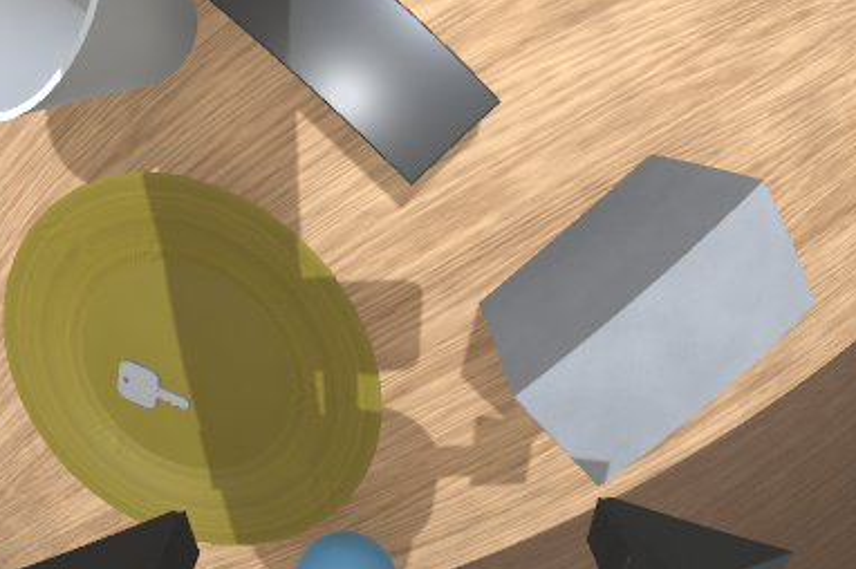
gap fingertips the block at pixel (343, 36) (cm): 16.7
Cam view up-or-down from the gripper axis for the cup: up
remaining stroke from fingertips to the cup (cm): 9.7
forward TCP travel left to the key (cm): 14.7
